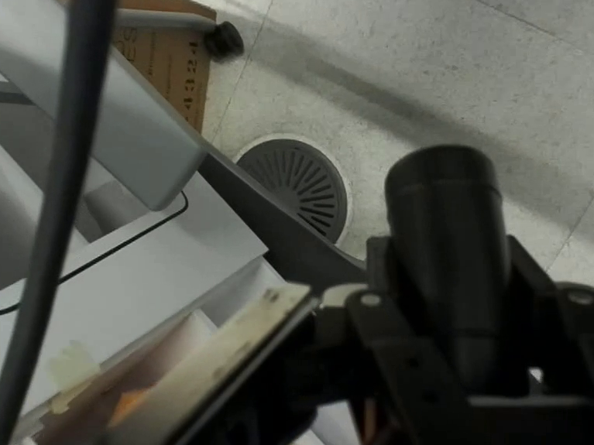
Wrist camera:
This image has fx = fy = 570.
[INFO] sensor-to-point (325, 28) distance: 0.952 m
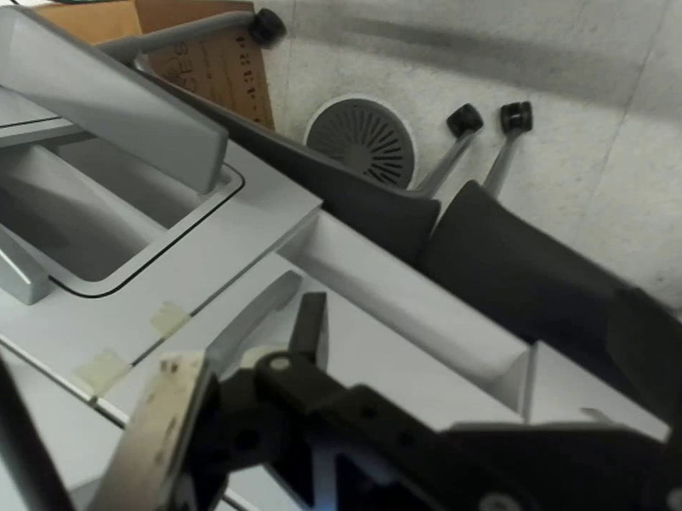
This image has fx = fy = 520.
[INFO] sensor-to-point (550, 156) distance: 0.906 m
